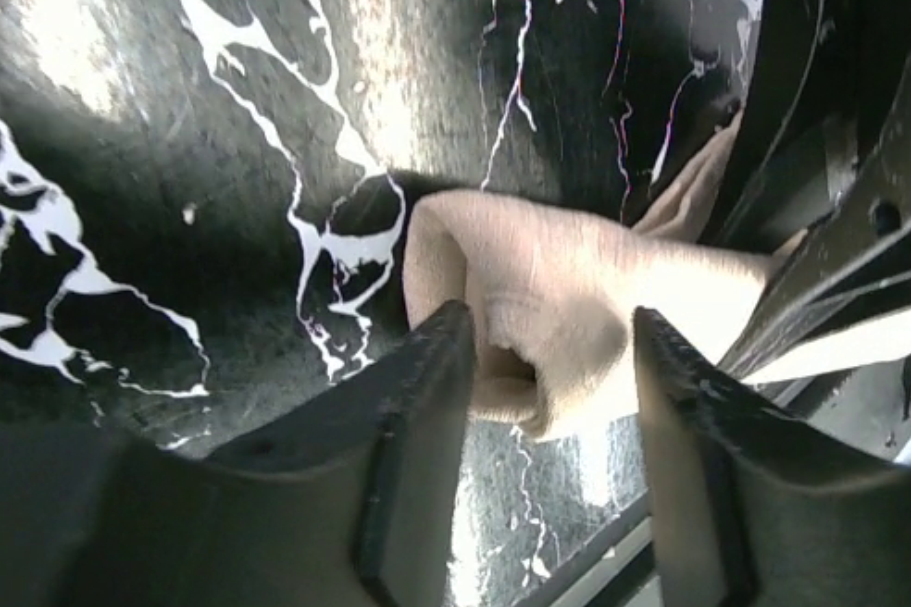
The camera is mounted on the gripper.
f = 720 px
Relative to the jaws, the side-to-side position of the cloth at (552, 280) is 0.1 cm to the left.
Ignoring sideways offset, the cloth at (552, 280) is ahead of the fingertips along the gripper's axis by 1.4 cm.
